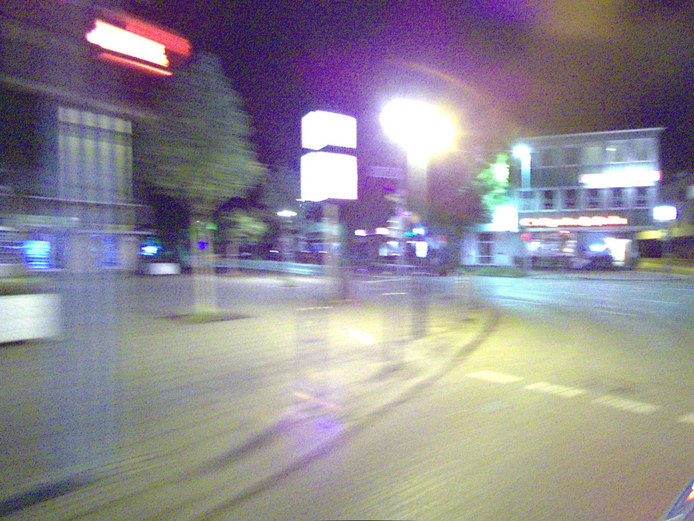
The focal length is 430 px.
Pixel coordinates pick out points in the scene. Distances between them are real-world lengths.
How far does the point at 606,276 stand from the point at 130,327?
25.8 meters

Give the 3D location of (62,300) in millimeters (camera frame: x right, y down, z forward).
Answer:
(-7864, 1056, 12342)

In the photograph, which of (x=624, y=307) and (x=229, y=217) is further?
(x=229, y=217)

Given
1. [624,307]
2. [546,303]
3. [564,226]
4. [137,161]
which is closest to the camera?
[137,161]

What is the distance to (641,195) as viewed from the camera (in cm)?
3058

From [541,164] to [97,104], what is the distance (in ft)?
115

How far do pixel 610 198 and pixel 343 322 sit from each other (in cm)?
3067

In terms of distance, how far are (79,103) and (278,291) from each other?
1283cm

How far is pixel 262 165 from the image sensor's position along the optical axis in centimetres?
940

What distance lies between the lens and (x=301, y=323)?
8352 millimetres

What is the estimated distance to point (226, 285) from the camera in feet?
59.9

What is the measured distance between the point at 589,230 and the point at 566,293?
22057 millimetres

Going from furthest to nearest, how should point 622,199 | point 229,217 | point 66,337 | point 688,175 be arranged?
point 688,175 → point 622,199 → point 229,217 → point 66,337

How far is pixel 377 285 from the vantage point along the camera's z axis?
63.2 feet

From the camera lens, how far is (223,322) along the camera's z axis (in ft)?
28.0

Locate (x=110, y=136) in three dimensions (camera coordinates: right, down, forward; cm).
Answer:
(-147, -74, 276)

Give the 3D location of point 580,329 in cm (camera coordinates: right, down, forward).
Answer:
(464, 133, 836)

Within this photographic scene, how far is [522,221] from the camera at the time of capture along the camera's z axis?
3341 cm

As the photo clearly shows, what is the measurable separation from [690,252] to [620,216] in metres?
39.9

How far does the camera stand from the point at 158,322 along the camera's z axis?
8424 mm

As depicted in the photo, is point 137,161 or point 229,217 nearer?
point 137,161

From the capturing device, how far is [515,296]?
1490 cm

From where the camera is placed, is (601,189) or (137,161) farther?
(601,189)
